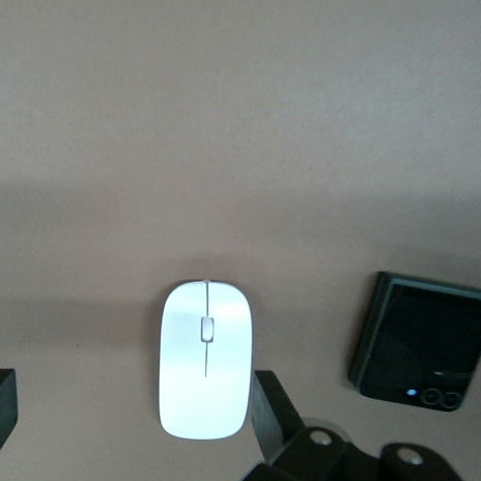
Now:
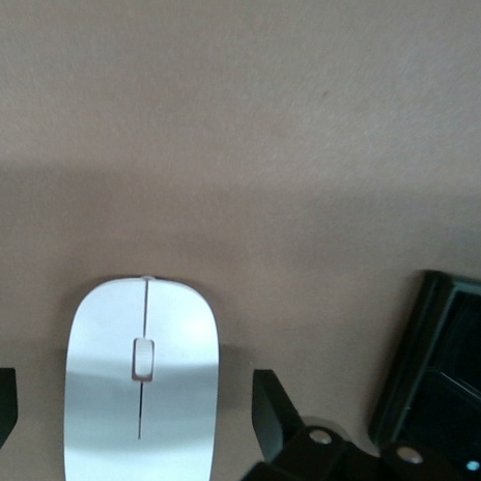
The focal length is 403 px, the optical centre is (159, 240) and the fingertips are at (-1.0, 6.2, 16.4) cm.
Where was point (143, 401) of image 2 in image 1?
[208, 353]
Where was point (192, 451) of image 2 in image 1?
[237, 385]
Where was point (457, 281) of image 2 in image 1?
[394, 277]
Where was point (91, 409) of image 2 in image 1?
[177, 357]
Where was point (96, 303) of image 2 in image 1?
[177, 298]
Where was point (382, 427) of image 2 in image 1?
[354, 370]
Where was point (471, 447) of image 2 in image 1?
[409, 380]
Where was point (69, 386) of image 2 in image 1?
[163, 344]
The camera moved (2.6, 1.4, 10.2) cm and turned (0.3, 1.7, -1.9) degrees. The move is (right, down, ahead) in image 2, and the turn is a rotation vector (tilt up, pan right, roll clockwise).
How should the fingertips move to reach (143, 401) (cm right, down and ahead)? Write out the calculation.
In image 1: (208, 353)
Lens distortion: small
Without the rotation = (208, 353) rotated by (-0.3, -1.7, 1.9) degrees = (192, 356)
Shift in x = 192 - 143 = 49 px
Pixels from centre = 192 - 159 = 33 px
Depth = (focal length × move right - pixels from centre × move ahead) / shift = (403 × 2.6 - 33 × 10.2) / 49 = (1047.8 - 336.6) / 49 = 711.2 / 49 = 14.5 cm
Right of the camera = (x - centre x) × depth / focal length = (143 - 159) × 14.5 / 403 = -0.6 cm
Down from the camera = (y - centre y) × depth / focal length = (401 - 240) × 14.5 / 403 = 5.8 cm
Offset = (right, down, depth) - fingertips = (-0.6, 5.8, 14.5) - (-1.0, 6.2, 16.4) = (0.4, -0.4, -1.9) cm
Would closing now pinch that exact spot? yes
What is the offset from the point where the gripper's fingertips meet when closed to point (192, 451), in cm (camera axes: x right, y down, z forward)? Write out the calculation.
In image 1: (237, 385)
Lens distortion: small
Without the rotation = (237, 385) rotated by (-0.3, -1.7, 1.9) degrees = (220, 389)
Shift in y = 389 - 451 = -62 px
Pixels from centre = 389 - 240 = 149 px
Depth = (focal length × move down - pixels from centre × move ahead) / shift = (403 × 1.4 - 149 × 10.2) / (-62) = (564.2 - 1519.8) / (-62) = -955.6 / (-62) = 15.4 cm
Right of the camera = (x - centre x) × depth / focal length = (192 - 159) × 15.4 / 403 = 1.3 cm
Down from the camera = (y - centre y) × depth / focal length = (451 - 240) × 15.4 / 403 = 8.1 cm
Offset = (right, down, depth) - fingertips = (1.3, 8.1, 15.4) - (-1.0, 6.2, 16.4) = (2.3, 1.9, -1.0) cm
Would closing now pinch that exact spot? no
